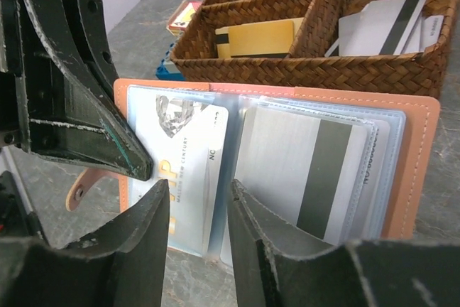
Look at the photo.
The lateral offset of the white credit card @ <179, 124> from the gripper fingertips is 10 mm to the left.
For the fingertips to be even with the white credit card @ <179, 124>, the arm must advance 30 mm.
